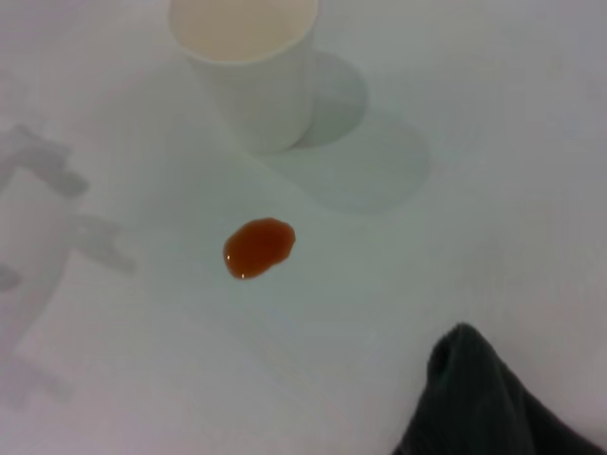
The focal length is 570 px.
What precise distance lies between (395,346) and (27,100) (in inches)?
10.99

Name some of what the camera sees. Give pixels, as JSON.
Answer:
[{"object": "paper cup", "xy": [249, 56]}]

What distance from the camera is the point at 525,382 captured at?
26.3 centimetres

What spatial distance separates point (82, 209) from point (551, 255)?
0.26 m

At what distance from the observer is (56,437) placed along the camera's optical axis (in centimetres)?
27.2

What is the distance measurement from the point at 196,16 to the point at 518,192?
18.8cm

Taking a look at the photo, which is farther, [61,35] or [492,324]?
[61,35]

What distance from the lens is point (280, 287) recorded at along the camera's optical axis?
296 mm

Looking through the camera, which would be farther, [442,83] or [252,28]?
[442,83]

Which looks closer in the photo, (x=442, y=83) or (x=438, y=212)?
(x=438, y=212)

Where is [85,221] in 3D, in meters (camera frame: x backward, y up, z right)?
(-0.326, 0.004, -0.126)

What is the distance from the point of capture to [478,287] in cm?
28.6

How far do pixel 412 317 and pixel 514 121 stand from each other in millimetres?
132

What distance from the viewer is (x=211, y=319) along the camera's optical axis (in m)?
0.29

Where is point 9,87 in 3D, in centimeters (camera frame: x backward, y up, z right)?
(-37.8, 9.2, -19.6)

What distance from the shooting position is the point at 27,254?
0.32 metres

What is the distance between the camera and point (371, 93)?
34.8cm

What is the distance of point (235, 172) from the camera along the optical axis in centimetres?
33.1
